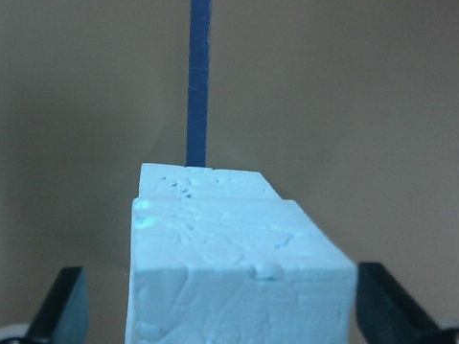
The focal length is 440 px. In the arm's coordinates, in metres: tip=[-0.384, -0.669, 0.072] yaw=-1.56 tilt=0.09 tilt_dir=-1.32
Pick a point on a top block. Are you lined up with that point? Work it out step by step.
Top block: pixel (238, 266)
Spot straight below the gripper: (218, 275)
Error right in the picture ≈ 0.001 m
Error up in the picture ≈ 0.017 m
Picture right, in the arm's axes = (cos(yaw), sin(yaw)) = (cos(-1.56), sin(-1.56)) = (0.011, -1.000)
Picture up, in the arm's axes = (-sin(yaw), cos(yaw)) = (1.000, 0.011)
Move = error right × picture right + error up × picture up = 0.001 × (0.011, -1.000) + 0.017 × (1.000, 0.011) = (0.017, -0.001) m
New position = tip + move = (-0.384, -0.669) + (0.017, -0.001) = (-0.367, -0.670) m
Distance to move = √(0.017² + (-0.001)²) = 0.017 m
Lined up (within 0.02 m)? 0.017 < 0.02, so yes
